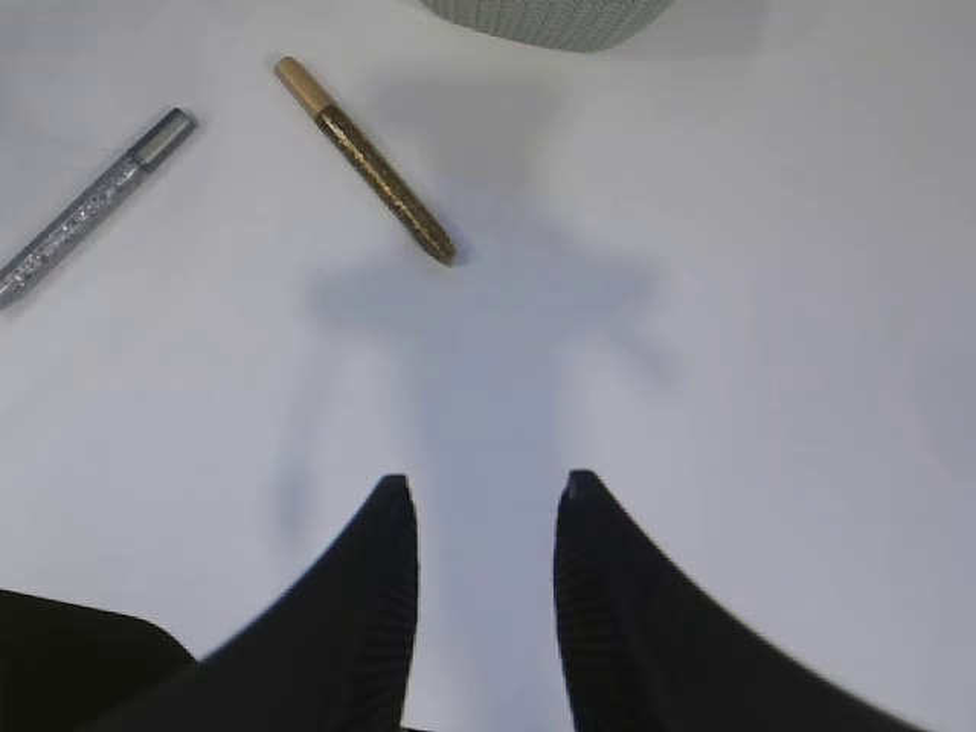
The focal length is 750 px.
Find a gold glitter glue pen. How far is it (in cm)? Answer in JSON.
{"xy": [313, 98], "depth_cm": 36.9}
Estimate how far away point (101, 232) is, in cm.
35.9
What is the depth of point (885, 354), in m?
0.404
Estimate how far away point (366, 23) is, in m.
0.388
